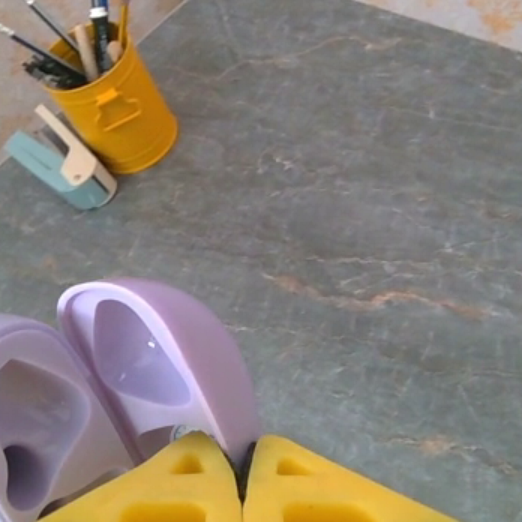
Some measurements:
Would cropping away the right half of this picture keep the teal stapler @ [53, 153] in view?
yes
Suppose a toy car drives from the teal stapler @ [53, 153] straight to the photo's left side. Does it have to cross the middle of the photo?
no
